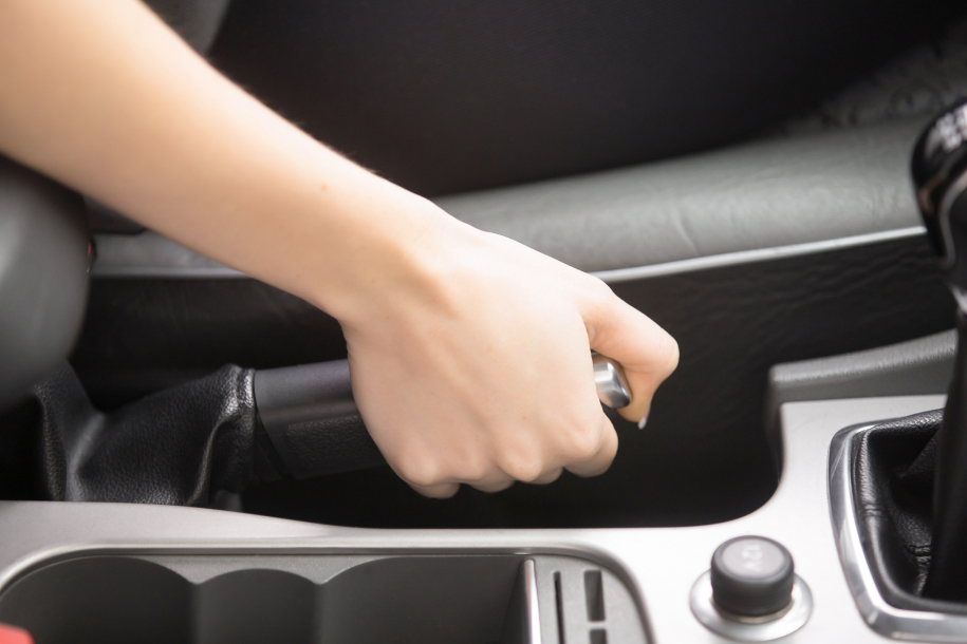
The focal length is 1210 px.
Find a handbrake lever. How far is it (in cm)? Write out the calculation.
Pixel: (336, 419)
Endpoints: (260, 422), (628, 387)
Size in pixels = √((628 − 260)² + (422 − 387)²) = 370 px
Real size ≈ 16.5 cm
Distance = focal length × real size ÷ size in pixels = 1210 × 16.5 ÷ 370 = 54.0 cm
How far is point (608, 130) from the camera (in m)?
0.65
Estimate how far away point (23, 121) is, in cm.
42.3
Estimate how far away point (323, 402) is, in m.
0.53
